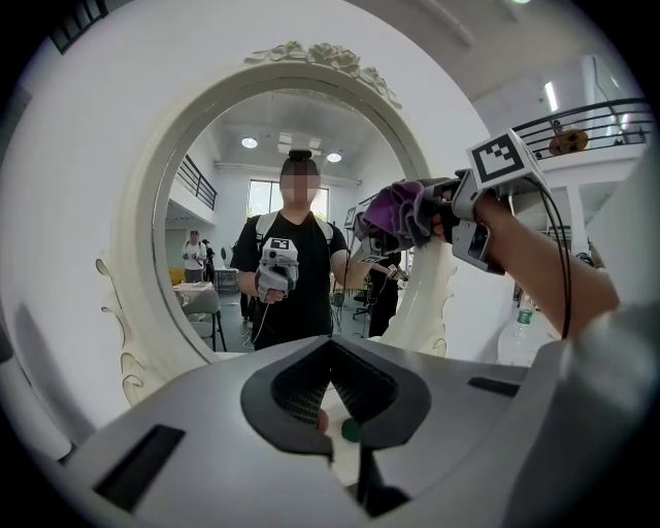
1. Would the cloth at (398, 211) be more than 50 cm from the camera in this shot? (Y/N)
N.
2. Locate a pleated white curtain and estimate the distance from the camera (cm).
I don't see any pleated white curtain in this image.
